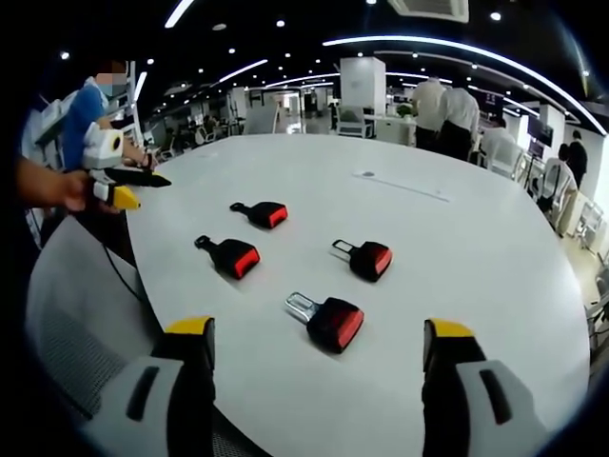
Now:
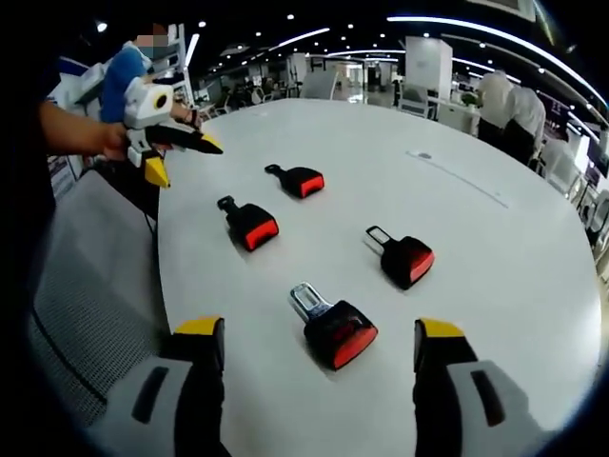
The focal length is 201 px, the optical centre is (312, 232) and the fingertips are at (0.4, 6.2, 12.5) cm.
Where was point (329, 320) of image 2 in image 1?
[324, 312]
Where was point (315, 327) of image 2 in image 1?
[315, 322]
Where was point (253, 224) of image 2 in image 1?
[237, 255]
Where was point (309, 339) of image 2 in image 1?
[312, 334]
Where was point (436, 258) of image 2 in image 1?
[393, 253]
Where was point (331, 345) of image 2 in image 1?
[331, 329]
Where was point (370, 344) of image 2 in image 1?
[362, 323]
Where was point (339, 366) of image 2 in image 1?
[343, 346]
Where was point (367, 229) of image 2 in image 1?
[333, 243]
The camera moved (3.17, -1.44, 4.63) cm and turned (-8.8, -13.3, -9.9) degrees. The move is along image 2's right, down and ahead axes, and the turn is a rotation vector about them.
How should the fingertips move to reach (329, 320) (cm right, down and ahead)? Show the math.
Same point in image 1: (324, 312)
Lens distortion: small
Corrected for the turn = (324, 312) rotated by (8.8, 13.3, 9.9) degrees = (359, 285)
Parallax in y = 285 - 320 = -35 px
Pixels from centre = 285 - 232 = 53 px
Depth = (focal length * move down - pixels from centre * move ahead) / parallax = (201 * (-1.44) - 53 * 4.63) / (-35) = (-289.44 - 245.39) / (-35) = -534.83 / (-35) = 15.3 cm
Right of the camera ≈ 1.4 cm
Down from the camera ≈ 7.2 cm
Offset = (right, down, depth) - fingertips = (1.4, 7.2, 15.3) - (0.4, 6.2, 12.5) = (1.0, 1.0, 2.8) cm
Between the fingers? no
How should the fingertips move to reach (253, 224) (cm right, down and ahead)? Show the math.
Same point in image 1: (237, 255)
Lens distortion: too large to triangulate
Depth by eye ≈ 23.8 cm
Right of the camera ≈ -7.2 cm
Down from the camera ≈ -1.0 cm
Offset = (right, down, depth) - fingertips = (-7.2, -1.0, 23.8) - (0.4, 6.2, 12.5) = (-7.6, -7.2, 11.3) cm
Between the fingers? no
